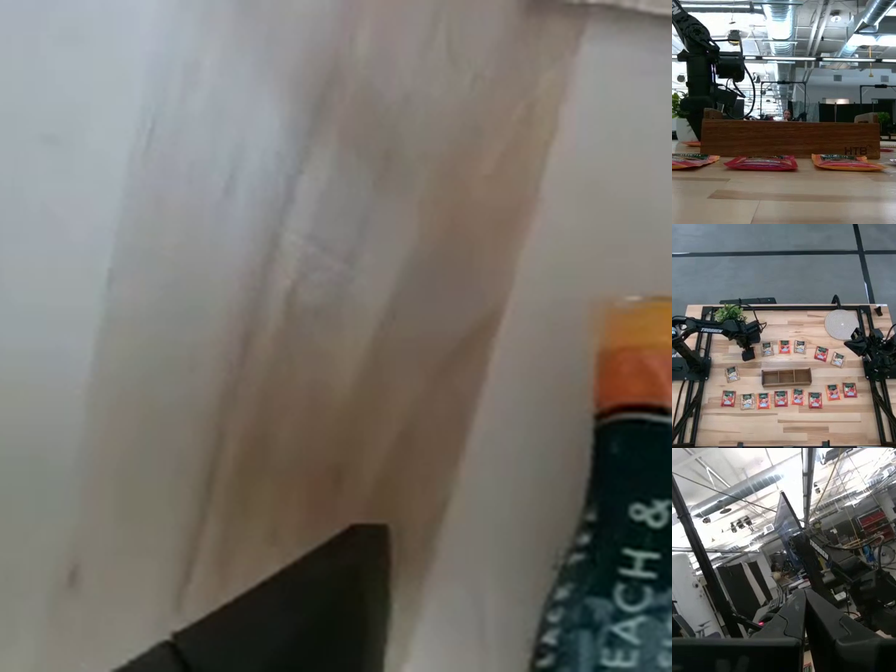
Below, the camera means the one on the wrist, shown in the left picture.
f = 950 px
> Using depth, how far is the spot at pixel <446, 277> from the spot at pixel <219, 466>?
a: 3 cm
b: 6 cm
a: 3 cm
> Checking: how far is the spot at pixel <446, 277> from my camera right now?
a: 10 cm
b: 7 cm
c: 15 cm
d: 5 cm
a: 10 cm
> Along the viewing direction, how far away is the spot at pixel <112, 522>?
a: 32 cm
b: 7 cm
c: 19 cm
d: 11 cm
d: 11 cm
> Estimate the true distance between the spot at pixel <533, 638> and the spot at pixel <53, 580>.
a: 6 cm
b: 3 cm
a: 6 cm
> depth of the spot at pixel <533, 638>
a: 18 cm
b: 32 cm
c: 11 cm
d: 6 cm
c: 11 cm
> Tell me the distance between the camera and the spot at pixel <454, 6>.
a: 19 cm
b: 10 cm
b: 10 cm
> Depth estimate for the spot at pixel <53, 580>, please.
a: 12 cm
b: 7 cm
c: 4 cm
a: 12 cm
